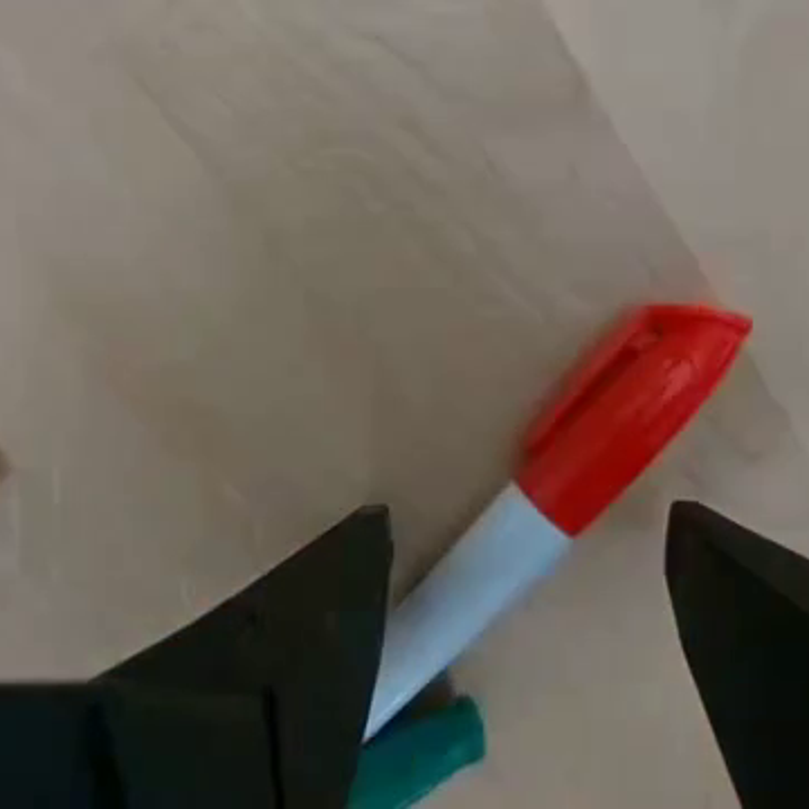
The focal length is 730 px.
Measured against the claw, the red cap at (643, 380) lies right.
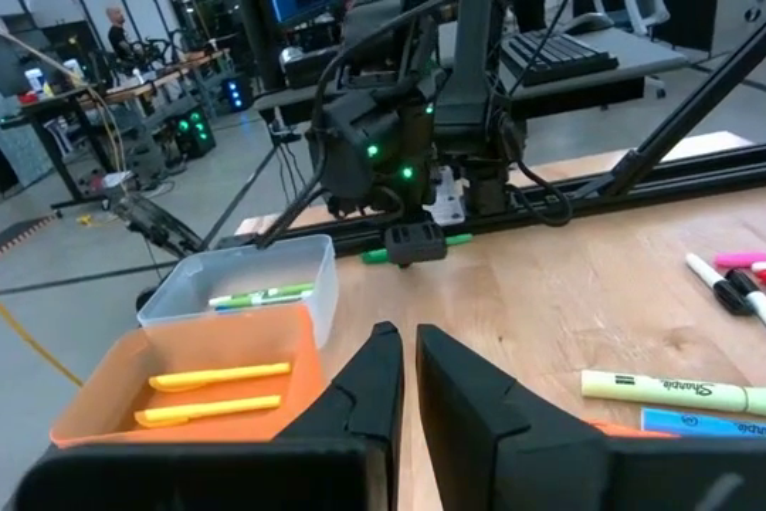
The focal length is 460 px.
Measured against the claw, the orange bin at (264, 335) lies left.
